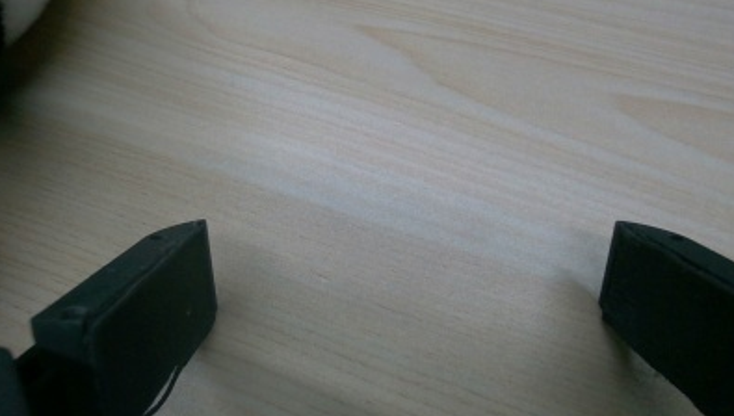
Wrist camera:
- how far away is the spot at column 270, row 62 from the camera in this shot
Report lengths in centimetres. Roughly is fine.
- About 14 centimetres.
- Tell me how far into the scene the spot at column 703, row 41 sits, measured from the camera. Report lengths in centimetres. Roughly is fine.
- About 14 centimetres.
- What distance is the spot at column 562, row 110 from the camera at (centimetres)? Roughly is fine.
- About 13 centimetres.
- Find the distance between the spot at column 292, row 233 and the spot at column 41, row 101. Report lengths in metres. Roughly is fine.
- About 0.10 metres.
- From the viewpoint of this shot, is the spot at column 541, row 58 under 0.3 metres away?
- Yes.
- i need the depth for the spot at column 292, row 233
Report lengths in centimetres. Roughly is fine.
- About 11 centimetres.
